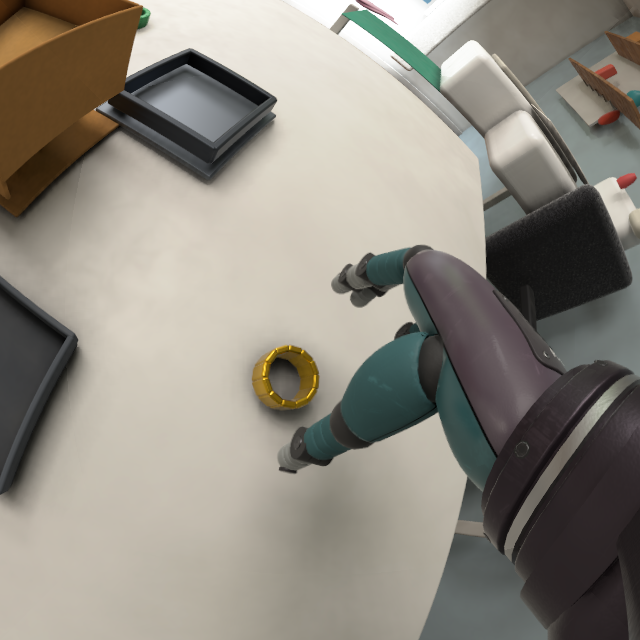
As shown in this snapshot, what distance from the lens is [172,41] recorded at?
12.46 inches

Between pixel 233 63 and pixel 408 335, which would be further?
pixel 233 63

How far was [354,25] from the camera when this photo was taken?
2409 millimetres

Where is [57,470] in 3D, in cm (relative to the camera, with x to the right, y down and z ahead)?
(-18.0, 10.3, 15.4)

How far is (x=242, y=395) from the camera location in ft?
0.81

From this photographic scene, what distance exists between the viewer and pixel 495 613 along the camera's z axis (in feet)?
2.18

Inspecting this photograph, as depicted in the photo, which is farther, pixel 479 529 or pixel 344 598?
pixel 479 529

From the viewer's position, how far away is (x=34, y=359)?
16.2cm

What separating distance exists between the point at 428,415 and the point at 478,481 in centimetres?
3.1

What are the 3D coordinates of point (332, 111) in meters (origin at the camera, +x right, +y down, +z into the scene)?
(0.020, -0.332, 0.444)

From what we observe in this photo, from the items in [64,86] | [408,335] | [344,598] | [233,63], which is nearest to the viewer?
[408,335]

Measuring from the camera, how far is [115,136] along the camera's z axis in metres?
0.24

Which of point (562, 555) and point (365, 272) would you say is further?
point (365, 272)

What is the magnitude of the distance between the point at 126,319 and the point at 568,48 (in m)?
4.05

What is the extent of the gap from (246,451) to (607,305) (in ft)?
4.69

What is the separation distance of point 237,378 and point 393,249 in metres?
0.26

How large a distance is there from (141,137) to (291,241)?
19.1 centimetres

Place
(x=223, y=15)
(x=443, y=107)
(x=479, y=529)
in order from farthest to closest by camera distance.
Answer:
(x=443, y=107), (x=479, y=529), (x=223, y=15)

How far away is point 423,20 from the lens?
2.15 meters

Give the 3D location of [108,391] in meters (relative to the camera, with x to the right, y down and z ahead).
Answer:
(-0.150, 0.051, 0.193)

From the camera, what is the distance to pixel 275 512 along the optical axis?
229mm

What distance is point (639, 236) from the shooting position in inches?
25.65

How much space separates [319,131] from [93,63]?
1.053ft
